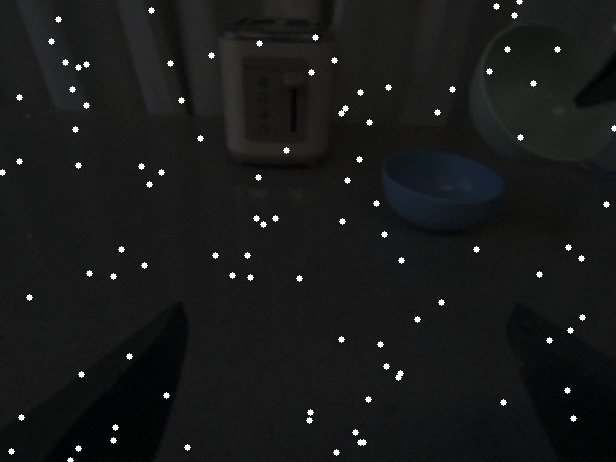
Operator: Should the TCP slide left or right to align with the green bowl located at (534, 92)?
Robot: right
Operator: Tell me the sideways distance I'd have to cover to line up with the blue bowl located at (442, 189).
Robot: 6.4 inches to the right
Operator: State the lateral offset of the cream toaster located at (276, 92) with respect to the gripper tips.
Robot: 1.9 inches to the left
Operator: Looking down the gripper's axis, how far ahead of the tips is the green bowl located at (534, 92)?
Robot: about 13.7 inches
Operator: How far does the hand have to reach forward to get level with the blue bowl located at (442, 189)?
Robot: about 14.7 inches
